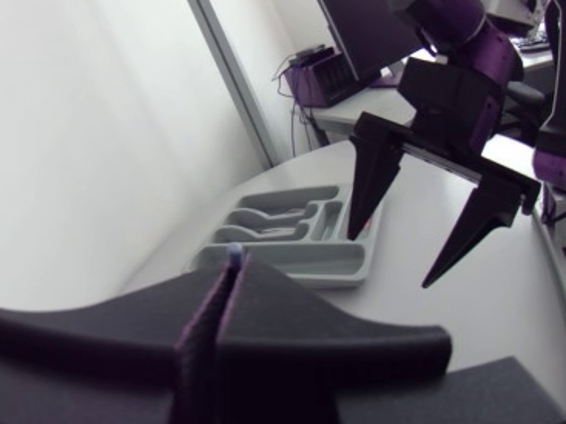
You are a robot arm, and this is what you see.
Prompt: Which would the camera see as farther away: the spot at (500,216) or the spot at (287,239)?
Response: I think the spot at (287,239).

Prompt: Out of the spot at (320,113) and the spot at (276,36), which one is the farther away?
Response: The spot at (276,36) is deeper.

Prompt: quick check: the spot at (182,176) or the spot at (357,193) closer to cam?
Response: That would be the spot at (357,193).

